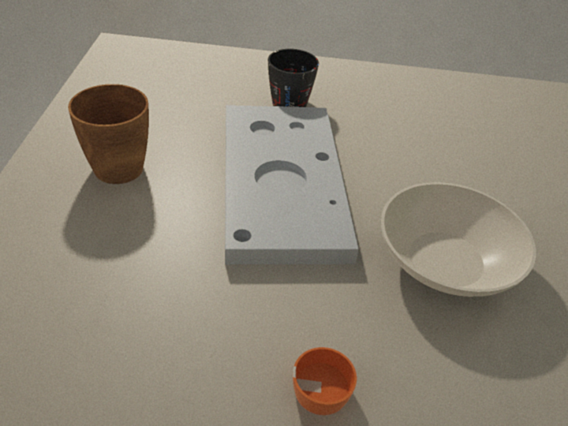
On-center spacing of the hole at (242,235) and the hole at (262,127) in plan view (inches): 5.4
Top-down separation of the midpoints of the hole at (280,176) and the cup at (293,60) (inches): 5.4
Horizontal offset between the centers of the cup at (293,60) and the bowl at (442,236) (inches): 9.4
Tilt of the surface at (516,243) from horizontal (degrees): 53
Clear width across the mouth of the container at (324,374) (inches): 1.4
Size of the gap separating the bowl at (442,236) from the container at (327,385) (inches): 3.0
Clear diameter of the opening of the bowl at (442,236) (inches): 4.1
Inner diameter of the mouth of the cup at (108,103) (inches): 2.2
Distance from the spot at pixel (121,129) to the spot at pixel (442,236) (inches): 10.1
